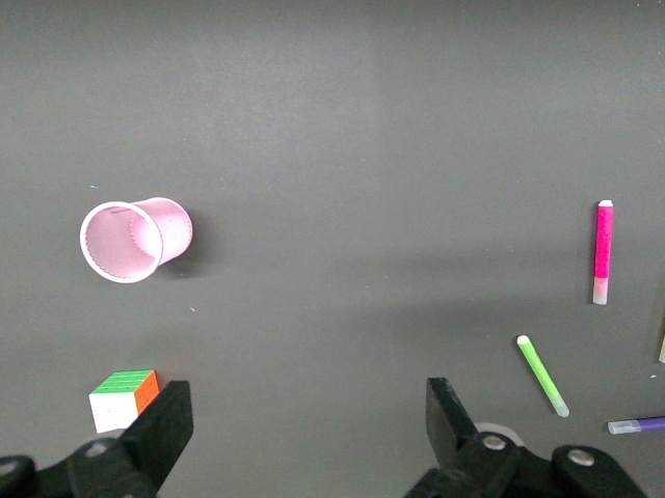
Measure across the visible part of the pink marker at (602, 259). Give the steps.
Real size ≈ 13.3 cm
Edges: (600, 304), (605, 200)
Size in pixels = √((605 − 600)² + (304 − 200)²) = 104 px
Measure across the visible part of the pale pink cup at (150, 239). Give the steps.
Real size ≈ 12.2 cm
Edges: (81, 246), (191, 235)
Size in pixels = √((191 − 81)² + (246 − 235)²) = 111 px
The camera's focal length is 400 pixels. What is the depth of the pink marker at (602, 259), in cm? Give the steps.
Depth = focal length × real size / size in pixels = 400 × 13.3 / 104 = 51.2 cm
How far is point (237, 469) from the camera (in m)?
0.596
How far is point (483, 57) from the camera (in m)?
0.467
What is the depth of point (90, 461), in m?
0.100
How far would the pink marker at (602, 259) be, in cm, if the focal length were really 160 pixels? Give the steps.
Depth = focal length × real size / size in pixels = 160 × 13.3 / 104 = 20.5 cm
